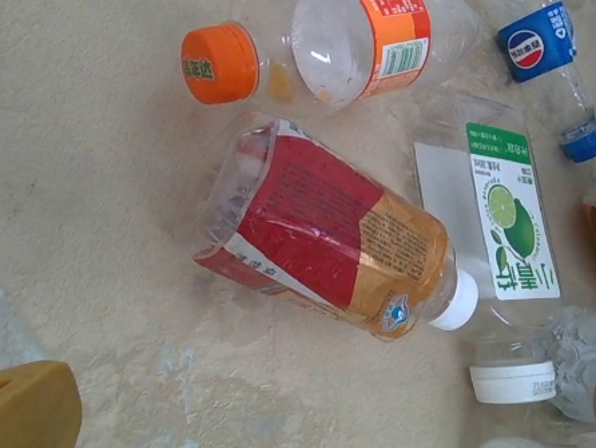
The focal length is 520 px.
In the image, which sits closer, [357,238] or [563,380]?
[357,238]

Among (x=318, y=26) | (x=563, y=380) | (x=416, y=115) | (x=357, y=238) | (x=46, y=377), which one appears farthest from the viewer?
(x=416, y=115)

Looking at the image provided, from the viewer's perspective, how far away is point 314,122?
0.27 metres

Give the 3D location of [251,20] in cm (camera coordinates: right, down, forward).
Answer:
(-1.9, -8.3, 20.9)

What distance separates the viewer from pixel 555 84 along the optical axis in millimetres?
349

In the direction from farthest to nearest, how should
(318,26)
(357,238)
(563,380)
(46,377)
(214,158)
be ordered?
(563,380)
(214,158)
(318,26)
(357,238)
(46,377)

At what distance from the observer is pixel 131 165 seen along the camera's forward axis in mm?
214

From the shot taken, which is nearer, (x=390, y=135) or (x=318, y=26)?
(x=318, y=26)

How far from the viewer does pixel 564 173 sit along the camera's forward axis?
379 mm

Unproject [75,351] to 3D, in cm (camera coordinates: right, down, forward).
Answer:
(-7.7, 4.4, 18.9)

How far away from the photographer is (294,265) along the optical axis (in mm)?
183

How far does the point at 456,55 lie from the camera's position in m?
0.26

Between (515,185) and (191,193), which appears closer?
(191,193)

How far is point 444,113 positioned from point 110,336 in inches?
7.84

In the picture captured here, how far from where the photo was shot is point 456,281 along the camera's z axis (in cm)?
22.8

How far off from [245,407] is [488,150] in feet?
0.57

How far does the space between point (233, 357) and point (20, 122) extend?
12.2 centimetres

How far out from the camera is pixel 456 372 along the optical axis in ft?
0.91

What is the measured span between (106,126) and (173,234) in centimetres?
5.1

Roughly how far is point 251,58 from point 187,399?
133mm

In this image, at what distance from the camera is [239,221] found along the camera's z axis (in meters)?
0.17

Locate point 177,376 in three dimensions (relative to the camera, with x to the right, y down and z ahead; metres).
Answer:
(-0.046, 0.058, 0.204)

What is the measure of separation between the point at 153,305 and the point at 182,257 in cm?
2.2
